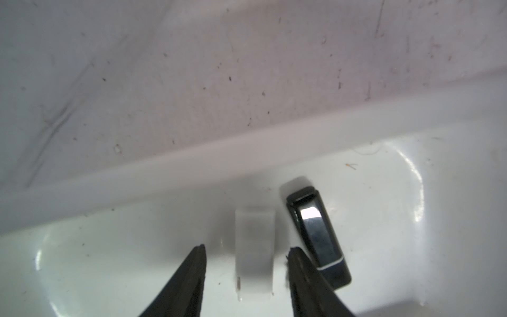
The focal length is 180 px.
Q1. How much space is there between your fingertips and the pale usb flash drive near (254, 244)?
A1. 6 millimetres.

